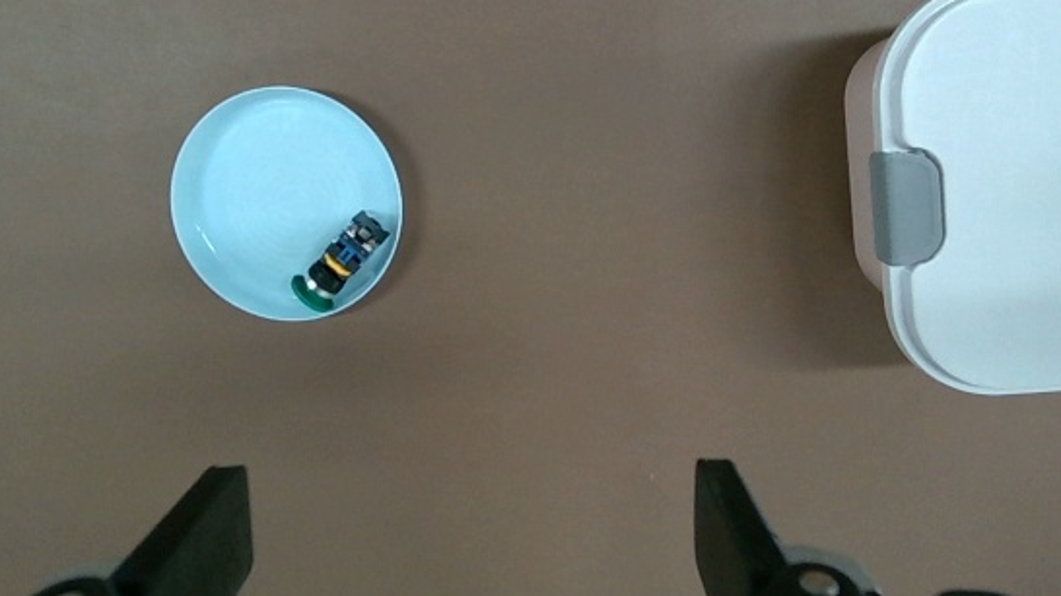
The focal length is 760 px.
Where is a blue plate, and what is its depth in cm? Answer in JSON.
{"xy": [274, 171], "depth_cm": 59.7}
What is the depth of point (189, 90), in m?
0.595
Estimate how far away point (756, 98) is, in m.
0.563
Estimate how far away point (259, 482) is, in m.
0.638
